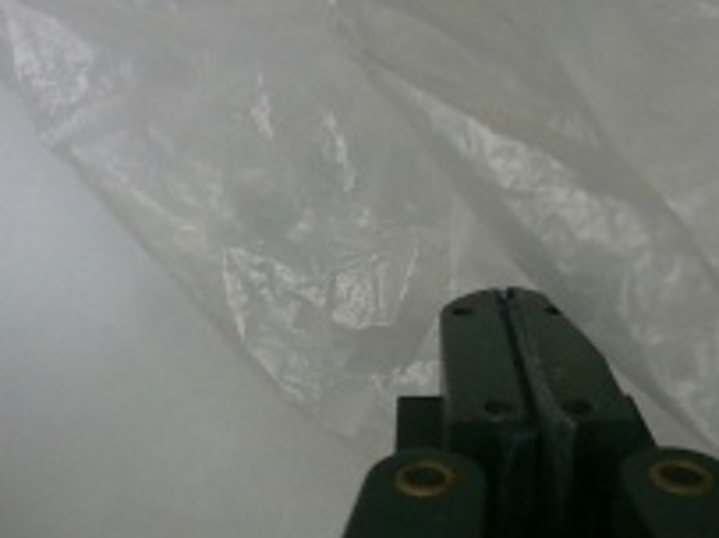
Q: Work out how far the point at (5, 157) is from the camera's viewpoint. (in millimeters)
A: Roughly 203 millimeters.
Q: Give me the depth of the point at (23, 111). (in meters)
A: 0.206 meters, roughly.
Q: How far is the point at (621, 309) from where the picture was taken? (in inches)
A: Maybe 5.6 inches.
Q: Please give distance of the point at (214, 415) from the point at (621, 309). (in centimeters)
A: About 8.7 centimeters apart.
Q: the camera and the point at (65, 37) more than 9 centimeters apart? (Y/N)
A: Y
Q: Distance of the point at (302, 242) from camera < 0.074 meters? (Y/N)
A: N
